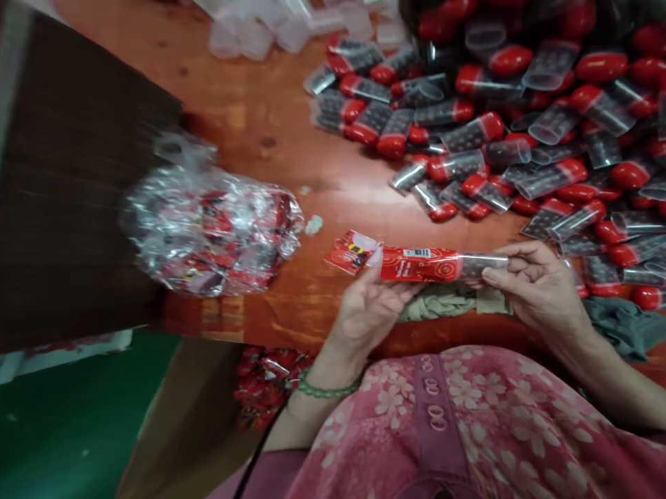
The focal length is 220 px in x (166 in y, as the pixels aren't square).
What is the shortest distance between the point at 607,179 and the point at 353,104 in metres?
0.332

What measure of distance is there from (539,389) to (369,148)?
0.406 metres

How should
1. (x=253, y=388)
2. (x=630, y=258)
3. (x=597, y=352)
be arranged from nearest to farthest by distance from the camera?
(x=597, y=352), (x=630, y=258), (x=253, y=388)

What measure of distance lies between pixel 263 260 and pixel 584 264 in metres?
0.431

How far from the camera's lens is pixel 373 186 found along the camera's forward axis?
0.315m

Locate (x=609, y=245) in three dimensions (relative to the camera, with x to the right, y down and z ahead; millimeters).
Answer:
(326, -7, 180)

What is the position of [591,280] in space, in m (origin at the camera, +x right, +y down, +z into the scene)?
(0.322, 0.054, 0.198)

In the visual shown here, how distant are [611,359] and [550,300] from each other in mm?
100

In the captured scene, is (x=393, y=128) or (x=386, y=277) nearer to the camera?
(x=386, y=277)

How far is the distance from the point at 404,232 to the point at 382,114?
0.202 meters

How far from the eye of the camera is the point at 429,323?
0.276 m

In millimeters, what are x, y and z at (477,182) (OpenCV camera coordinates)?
(171, -111, 236)

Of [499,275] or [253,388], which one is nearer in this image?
[499,275]

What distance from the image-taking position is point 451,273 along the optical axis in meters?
0.177

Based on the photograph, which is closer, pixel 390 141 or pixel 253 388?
pixel 390 141

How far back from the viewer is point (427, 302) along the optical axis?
257 mm

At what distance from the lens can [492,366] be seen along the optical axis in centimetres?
18.0

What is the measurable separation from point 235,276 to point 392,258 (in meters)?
0.266

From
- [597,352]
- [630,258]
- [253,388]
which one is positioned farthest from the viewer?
[253,388]

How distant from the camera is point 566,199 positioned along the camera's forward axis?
0.193 meters

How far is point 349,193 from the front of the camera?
1.078 feet

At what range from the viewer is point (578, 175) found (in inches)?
6.83

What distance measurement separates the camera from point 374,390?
22.4 centimetres
